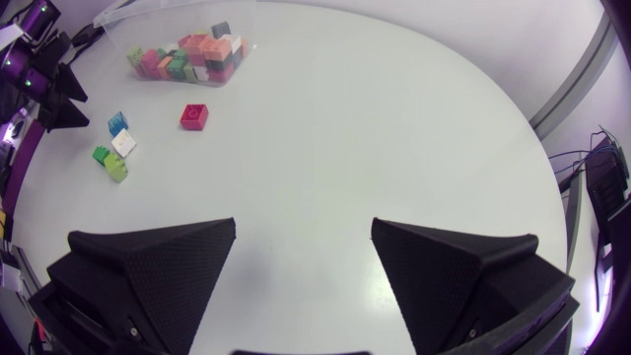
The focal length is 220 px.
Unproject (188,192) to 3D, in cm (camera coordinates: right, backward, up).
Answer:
(-14.5, -24.9, -3.3)

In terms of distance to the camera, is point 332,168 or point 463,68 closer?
point 332,168

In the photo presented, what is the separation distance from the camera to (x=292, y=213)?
0.247 m

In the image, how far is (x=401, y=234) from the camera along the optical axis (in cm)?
7.8

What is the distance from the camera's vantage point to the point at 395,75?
1.246 feet

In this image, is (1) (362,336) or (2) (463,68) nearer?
(1) (362,336)

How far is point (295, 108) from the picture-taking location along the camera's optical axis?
12.56 inches

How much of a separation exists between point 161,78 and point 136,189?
0.224 metres

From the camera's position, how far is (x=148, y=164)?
26.2cm

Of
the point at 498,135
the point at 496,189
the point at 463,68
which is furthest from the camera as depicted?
the point at 463,68

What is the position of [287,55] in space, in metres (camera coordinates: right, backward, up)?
(-0.036, -0.383, 0.206)

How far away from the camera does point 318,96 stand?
1.096 feet

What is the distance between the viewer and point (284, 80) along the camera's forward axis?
348mm

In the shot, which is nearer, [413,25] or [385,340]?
[385,340]

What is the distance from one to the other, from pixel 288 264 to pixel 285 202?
70 mm

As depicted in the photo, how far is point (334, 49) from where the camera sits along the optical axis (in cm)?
40.3

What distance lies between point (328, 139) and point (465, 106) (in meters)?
0.314

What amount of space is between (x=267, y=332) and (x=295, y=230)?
120 mm

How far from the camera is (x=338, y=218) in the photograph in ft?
0.811

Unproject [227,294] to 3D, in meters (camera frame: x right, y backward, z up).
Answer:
(-0.084, -0.199, -0.135)

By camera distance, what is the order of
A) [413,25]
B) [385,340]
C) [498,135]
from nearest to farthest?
[385,340] < [498,135] < [413,25]

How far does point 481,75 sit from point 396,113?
15.59 inches

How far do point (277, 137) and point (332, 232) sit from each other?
140 millimetres
